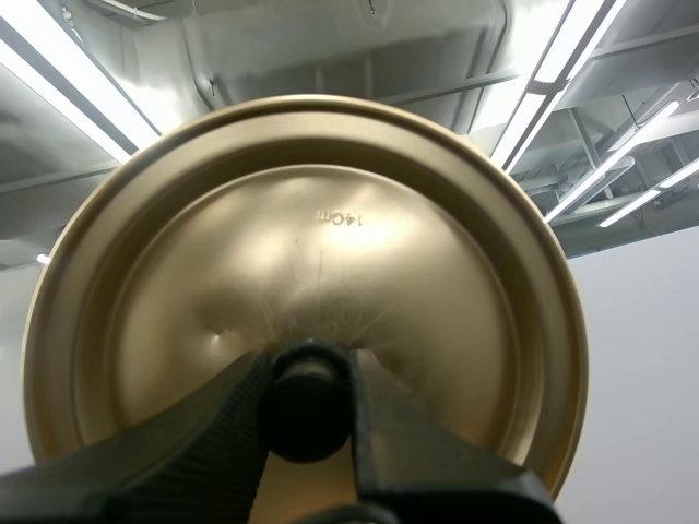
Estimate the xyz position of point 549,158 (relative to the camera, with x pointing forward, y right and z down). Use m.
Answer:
(3.717, 1.693, -0.900)

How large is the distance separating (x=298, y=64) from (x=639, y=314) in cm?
185.3

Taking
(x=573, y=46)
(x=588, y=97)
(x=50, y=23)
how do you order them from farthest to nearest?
(x=588, y=97)
(x=573, y=46)
(x=50, y=23)

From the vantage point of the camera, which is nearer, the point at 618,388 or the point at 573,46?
the point at 618,388

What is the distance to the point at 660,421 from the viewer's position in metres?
0.327

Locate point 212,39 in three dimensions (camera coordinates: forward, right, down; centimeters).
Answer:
(174.1, -59.9, -91.5)

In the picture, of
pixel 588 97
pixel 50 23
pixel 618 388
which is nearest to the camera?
pixel 618 388

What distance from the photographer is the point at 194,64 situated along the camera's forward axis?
5.979 feet

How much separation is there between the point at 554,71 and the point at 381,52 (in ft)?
2.544

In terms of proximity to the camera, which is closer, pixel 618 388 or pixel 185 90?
pixel 618 388

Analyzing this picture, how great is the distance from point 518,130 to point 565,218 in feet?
8.530

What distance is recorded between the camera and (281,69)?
1893 millimetres

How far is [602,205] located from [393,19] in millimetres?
3496

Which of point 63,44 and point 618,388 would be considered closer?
point 618,388

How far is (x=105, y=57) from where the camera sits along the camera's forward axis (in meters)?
1.759

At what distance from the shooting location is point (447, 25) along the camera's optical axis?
1825mm

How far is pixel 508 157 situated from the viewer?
2.571 meters

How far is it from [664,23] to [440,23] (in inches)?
41.73

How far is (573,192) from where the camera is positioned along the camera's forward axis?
12.554ft

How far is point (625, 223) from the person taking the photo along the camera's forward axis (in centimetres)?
454.8

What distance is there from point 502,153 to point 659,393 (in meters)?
2.412

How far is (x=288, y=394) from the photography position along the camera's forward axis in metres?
0.116

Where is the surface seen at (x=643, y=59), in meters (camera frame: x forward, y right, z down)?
(2.127, 1.449, -1.021)
